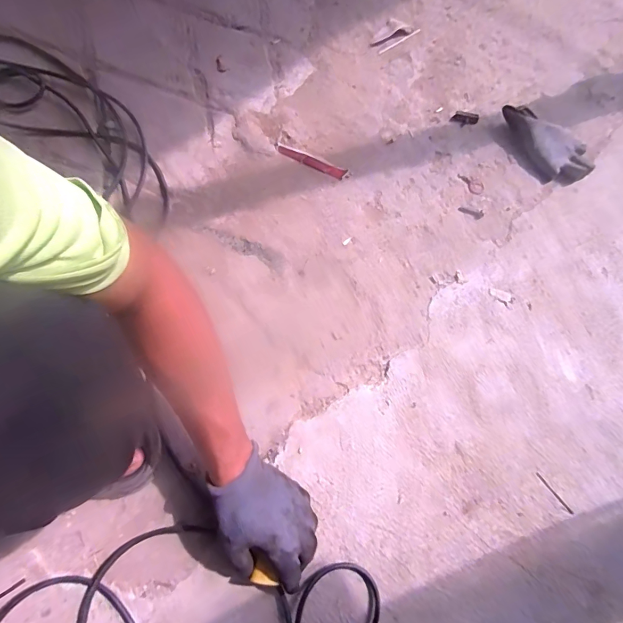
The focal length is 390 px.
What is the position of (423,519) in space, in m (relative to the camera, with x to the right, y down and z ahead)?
(0.153, 0.285, 0.535)

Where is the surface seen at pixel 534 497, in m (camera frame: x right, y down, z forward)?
(0.322, 0.268, 0.563)

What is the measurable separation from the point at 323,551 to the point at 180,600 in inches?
7.24

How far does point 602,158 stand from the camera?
0.715 meters

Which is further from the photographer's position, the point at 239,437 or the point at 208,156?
the point at 208,156

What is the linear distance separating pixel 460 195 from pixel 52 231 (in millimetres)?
638

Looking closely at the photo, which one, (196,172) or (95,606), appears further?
(196,172)

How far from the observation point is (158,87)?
678 mm

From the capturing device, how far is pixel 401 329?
23.44 inches

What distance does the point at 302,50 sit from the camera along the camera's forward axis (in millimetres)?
746

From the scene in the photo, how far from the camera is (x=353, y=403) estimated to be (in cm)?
56.1

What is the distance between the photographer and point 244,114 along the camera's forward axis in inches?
27.37

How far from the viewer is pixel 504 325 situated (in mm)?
614

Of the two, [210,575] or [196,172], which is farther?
[196,172]

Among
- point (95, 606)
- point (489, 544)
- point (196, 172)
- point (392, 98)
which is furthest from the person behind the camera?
point (392, 98)

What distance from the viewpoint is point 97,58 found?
66.7 cm

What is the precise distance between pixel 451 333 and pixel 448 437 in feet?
0.506

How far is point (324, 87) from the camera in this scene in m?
0.731

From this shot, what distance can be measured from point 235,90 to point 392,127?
0.292 m

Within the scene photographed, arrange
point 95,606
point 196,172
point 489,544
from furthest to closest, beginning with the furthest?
1. point 196,172
2. point 489,544
3. point 95,606

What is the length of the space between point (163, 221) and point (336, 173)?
0.301 metres

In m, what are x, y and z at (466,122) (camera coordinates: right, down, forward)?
(0.286, -0.349, 0.721)

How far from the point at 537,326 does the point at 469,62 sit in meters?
0.543
